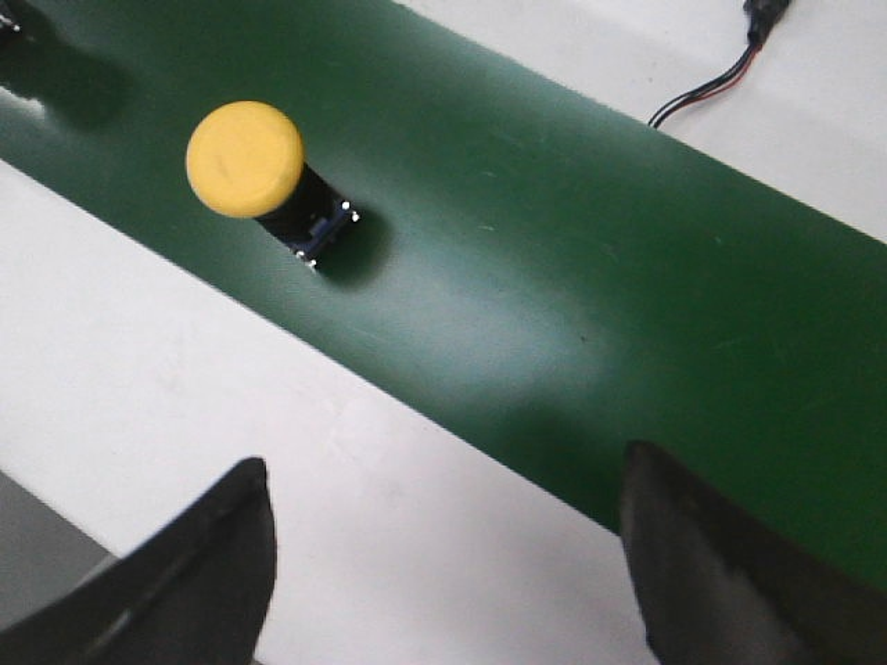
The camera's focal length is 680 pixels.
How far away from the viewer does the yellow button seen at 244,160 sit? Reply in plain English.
Along the camera's viewing axis, the yellow button seen at 244,160 is 189 millimetres out.
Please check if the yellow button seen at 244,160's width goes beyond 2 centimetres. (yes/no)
yes
